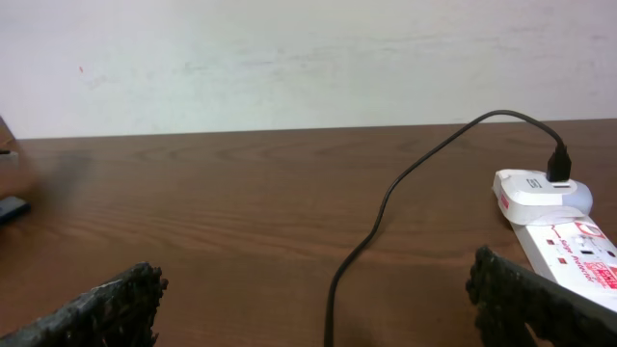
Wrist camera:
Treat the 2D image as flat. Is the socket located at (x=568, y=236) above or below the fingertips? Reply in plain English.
The socket located at (x=568, y=236) appears above the fingertips in the 2D image.
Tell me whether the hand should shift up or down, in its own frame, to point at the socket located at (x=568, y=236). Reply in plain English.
In the tool frame, pointing straight at the socket located at (x=568, y=236) requires the gripper to move down.
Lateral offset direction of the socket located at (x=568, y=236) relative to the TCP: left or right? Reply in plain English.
To line up with the socket located at (x=568, y=236), the gripper must shift right.
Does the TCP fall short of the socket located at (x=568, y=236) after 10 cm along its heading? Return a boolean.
True
